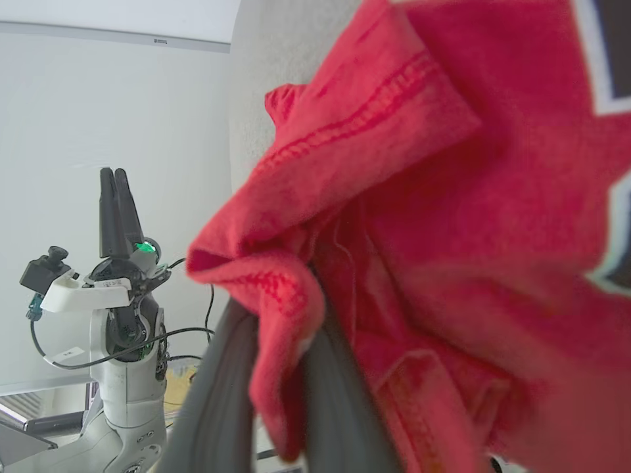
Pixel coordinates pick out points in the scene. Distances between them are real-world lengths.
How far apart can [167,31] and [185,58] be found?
14.1 centimetres

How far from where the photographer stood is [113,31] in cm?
74.5

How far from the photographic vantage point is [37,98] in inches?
26.19

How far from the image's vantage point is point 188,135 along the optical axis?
790 millimetres

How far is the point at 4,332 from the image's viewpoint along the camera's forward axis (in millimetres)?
623

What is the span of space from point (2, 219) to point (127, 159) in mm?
307

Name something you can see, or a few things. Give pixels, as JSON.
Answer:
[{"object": "garment", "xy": [448, 196]}]

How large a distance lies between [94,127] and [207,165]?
0.285 meters

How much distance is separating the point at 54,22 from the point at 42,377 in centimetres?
85.9

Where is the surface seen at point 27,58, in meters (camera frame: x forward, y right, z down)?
(0.657, -0.681, -0.424)

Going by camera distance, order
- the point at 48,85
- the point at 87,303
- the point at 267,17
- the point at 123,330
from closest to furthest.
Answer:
1. the point at 87,303
2. the point at 123,330
3. the point at 267,17
4. the point at 48,85

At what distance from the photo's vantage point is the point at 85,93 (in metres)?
0.709

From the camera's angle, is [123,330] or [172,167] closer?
[123,330]

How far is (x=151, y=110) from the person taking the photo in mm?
767

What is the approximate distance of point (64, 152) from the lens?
686mm

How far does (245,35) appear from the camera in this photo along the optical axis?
51.3 cm

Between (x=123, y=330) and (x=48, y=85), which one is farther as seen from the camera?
(x=48, y=85)

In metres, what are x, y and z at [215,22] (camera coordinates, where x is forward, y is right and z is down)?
(0.863, -0.282, -0.608)
